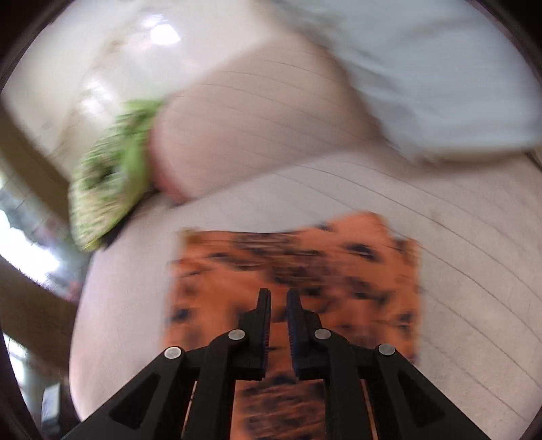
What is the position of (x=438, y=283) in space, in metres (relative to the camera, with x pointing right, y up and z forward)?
(0.146, -0.041, 0.139)

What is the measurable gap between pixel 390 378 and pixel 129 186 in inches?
20.38

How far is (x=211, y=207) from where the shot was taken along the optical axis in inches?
15.02

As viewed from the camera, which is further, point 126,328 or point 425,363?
point 126,328

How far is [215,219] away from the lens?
350 millimetres

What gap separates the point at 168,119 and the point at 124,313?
16.53 inches

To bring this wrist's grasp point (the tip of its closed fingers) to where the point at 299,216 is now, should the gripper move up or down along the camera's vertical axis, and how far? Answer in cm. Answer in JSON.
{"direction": "up", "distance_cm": 6.3}

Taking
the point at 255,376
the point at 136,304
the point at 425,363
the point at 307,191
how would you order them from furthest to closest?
1. the point at 136,304
2. the point at 307,191
3. the point at 425,363
4. the point at 255,376

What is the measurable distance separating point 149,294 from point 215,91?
383 mm

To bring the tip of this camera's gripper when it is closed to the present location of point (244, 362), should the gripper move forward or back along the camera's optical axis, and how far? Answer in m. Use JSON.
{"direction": "back", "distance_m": 0.062}

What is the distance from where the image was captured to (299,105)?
0.263 meters

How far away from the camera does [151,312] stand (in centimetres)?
29.8

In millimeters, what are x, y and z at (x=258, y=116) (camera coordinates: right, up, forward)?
(-24, 190, 289)

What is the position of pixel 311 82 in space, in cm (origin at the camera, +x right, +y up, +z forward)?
(5.5, 22.3, 23.6)

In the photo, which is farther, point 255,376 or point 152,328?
point 152,328

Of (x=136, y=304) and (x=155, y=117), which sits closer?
(x=136, y=304)

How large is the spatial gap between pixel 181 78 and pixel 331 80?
1.738ft

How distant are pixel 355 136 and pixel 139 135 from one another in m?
0.524

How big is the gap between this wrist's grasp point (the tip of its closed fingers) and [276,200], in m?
0.198

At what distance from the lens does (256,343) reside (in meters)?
0.079

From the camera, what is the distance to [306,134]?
0.293 metres

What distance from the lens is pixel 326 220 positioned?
0.239 metres

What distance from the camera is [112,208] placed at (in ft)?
1.196

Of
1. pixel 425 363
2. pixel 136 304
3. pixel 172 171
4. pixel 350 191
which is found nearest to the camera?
pixel 425 363

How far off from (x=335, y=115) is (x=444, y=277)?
25.6 centimetres

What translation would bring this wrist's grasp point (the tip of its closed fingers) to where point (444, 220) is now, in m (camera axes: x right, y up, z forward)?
(0.175, 0.053, 0.031)

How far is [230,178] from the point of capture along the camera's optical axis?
0.380 metres
